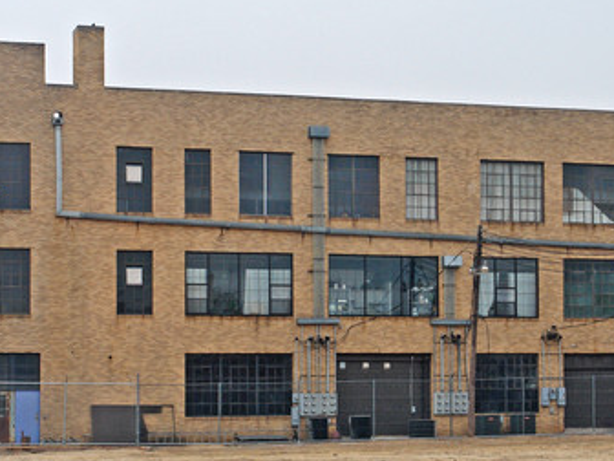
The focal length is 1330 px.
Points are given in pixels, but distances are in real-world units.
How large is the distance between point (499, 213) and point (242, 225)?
11352mm

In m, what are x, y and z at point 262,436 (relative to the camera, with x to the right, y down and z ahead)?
(-1.75, 8.05, 51.91)

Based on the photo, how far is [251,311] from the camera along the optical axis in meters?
53.4

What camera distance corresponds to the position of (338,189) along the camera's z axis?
181 feet

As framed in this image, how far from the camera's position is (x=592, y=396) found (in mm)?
55715

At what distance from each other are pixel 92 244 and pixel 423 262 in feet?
44.9

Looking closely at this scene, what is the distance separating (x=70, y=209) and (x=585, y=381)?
2290cm

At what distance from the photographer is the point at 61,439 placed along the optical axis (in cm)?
4982

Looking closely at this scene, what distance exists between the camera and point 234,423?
170ft

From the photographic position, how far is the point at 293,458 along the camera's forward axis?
38.4 meters

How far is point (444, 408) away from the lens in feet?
179

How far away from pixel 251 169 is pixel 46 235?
28.4ft

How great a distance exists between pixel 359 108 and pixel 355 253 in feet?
19.9

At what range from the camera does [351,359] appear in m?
54.5

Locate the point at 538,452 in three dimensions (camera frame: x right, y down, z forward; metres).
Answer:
(6.65, 6.39, 37.98)

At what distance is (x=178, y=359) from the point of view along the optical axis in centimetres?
5218

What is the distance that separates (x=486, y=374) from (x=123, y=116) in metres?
18.5

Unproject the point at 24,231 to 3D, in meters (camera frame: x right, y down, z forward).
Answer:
(-10.90, 0.04, 51.64)
